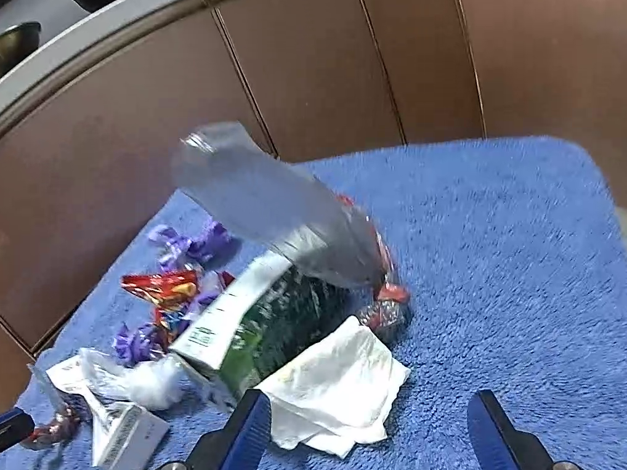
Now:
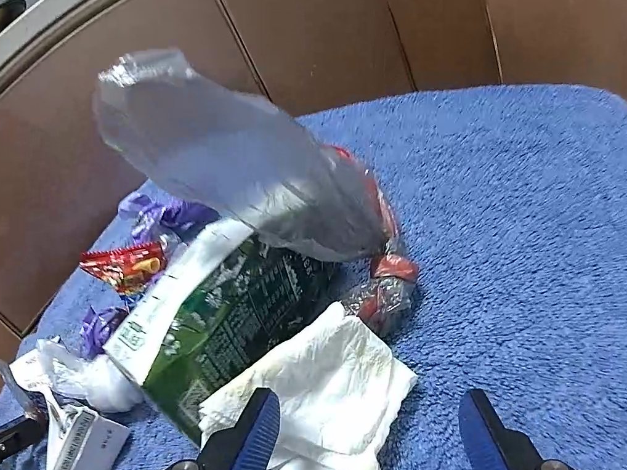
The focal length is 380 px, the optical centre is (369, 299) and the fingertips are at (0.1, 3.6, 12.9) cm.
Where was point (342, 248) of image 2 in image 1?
[354, 278]
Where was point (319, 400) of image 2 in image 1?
[340, 387]
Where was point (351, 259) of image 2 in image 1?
[358, 287]
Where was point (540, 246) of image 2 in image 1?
[502, 276]
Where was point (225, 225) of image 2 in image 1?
[270, 259]
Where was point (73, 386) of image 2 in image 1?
[114, 388]
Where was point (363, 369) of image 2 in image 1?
[371, 365]
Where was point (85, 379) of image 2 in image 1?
[127, 382]
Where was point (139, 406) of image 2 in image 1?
[178, 405]
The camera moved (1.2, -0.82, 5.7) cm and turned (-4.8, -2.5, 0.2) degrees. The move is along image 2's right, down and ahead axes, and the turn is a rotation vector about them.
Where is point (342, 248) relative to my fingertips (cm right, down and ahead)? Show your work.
Same point in image 1: (354, 278)
Lens distortion: small
Corrected for the turn = (354, 278) rotated by (4.8, 2.5, -0.2) degrees = (370, 246)
Parallax in x = 370 − 342 = 28 px
Pixels from centre = 370 − 369 = 1 px
Depth = (focal length × move right − pixels from centre × move ahead) ÷ parallax = (380 × 1.2 − 1 × 5.7) ÷ 28 = (456 − 5.7) ÷ 28 = 450.3 ÷ 28 = 16.1 cm
Right of the camera = (x − centre x) × depth ÷ focal length = (342 − 369) × 16.1 ÷ 380 = -1.1 cm
Down from the camera = (y − centre y) × depth ÷ focal length = (248 − 299) × 16.1 ÷ 380 = -2.2 cm
Offset = (right, down, depth) − fingertips = (-1.1, -2.2, 16.1) − (0.1, 3.6, 12.9) = (-1.2, -5.8, 3.2) cm
If I closed now, would that point be between the fingertips? no
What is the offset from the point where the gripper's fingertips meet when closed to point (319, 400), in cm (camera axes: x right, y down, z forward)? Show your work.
Same point in image 1: (340, 387)
Lens distortion: small
Corrected for the turn = (340, 387) rotated by (4.8, 2.5, -0.2) degrees = (357, 354)
Parallax in y = 354 − 400 = -46 px
Pixels from centre = 354 − 299 = 55 px
Depth = (focal length × move down − pixels from centre × move ahead) ÷ parallax = (380 × (-0.82) − 55 × 5.7) ÷ (-46) = (-311.6 − 313.5) ÷ (-46) = -625.1 ÷ (-46) = 13.6 cm
Right of the camera = (x − centre x) × depth ÷ focal length = (319 − 369) × 13.6 ÷ 380 = -1.8 cm
Down from the camera = (y − centre y) × depth ÷ focal length = (400 − 299) × 13.6 ÷ 380 = 3.6 cm
Offset = (right, down, depth) − fingertips = (-1.8, 3.6, 13.6) − (0.1, 3.6, 12.9) = (-1.9, 0.0, 0.7) cm
If I closed now, would that point be between the fingertips? maybe
